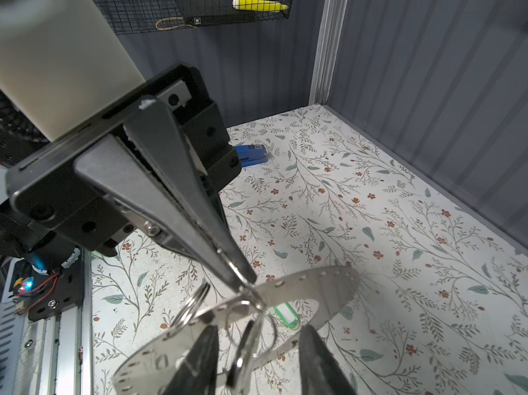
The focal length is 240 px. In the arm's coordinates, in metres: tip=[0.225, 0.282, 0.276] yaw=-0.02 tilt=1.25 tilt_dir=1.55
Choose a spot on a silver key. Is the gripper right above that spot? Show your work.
Silver key: at (244, 359)
Going straight down, the gripper lands at: (257, 338)
Error right in the picture ≈ -0.004 m
Error up in the picture ≈ -0.009 m
Picture right, in the arm's axes = (cos(yaw), sin(yaw)) = (cos(-0.02), sin(-0.02)) = (1.000, -0.020)
Picture up, in the arm's axes = (-sin(yaw), cos(yaw)) = (0.020, 1.000)
Move = error right × picture right + error up × picture up = -0.004 × (1.000, -0.020) + (-0.009) × (0.020, 1.000) = (-0.004, -0.009) m
Target = tip + move = (0.225, 0.282) + (-0.004, -0.009) = (0.221, 0.273) m
Distance to move = √((-0.004)² + (-0.009)²) = 0.010 m
Lined up (within 0.02 m)? 0.010 < 0.02, so yes
